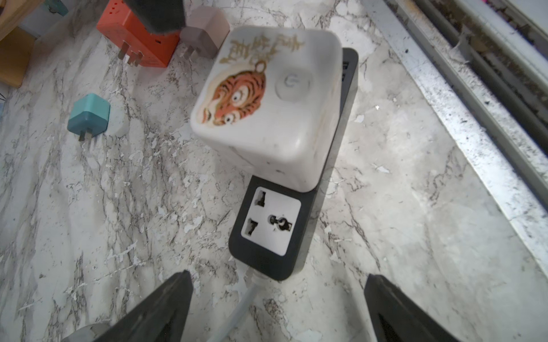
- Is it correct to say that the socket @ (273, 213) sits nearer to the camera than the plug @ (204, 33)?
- yes
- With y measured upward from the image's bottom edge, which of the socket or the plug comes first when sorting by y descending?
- the plug
